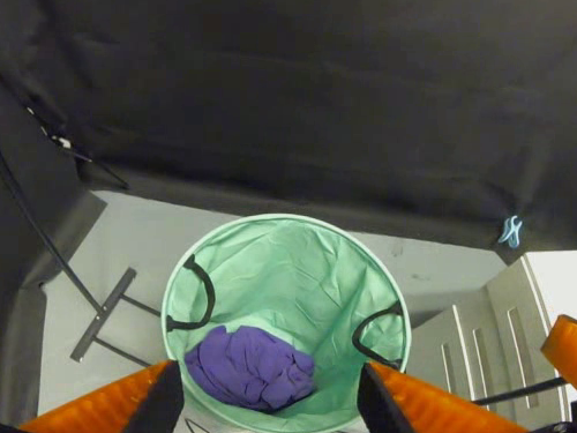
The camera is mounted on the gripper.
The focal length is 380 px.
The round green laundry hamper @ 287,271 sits 29 inches from the camera.
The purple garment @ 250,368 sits 29 inches from the camera.
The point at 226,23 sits 24 inches from the camera.
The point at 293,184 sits 40 inches from the camera.
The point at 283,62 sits 27 inches from the camera.
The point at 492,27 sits 21 inches from the camera.
